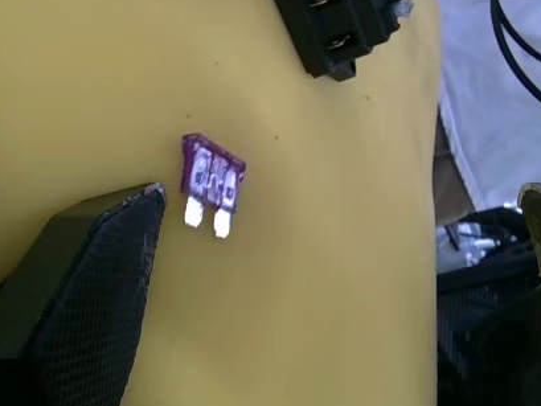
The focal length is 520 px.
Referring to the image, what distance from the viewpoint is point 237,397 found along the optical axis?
4.21 inches

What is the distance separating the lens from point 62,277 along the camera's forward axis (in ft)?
0.212

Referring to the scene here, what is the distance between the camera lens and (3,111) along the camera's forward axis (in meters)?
0.078

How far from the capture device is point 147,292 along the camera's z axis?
8.9 cm

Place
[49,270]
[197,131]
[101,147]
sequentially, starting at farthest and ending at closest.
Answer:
[197,131] → [101,147] → [49,270]

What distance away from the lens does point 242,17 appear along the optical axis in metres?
0.149

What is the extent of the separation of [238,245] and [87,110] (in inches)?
1.80

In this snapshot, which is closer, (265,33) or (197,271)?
(197,271)

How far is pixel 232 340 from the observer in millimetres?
110

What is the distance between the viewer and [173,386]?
9.4cm

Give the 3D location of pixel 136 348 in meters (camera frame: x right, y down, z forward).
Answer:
(-0.021, 0.022, 0.084)

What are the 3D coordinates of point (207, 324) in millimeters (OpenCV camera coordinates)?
(-12, 23, 105)

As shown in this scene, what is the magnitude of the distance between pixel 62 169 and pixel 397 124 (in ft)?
0.704

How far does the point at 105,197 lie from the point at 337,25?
0.113 m

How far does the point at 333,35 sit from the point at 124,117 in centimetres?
9.7

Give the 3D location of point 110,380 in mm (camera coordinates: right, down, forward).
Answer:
(-22, 24, 75)

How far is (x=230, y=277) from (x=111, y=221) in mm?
45

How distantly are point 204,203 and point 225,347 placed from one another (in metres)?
0.030

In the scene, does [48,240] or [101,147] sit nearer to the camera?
[48,240]

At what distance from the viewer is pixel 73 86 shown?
0.293 ft

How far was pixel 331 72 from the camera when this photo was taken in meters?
0.181

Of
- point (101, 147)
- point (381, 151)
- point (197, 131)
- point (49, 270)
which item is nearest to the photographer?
point (49, 270)

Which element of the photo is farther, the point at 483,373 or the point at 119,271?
the point at 483,373
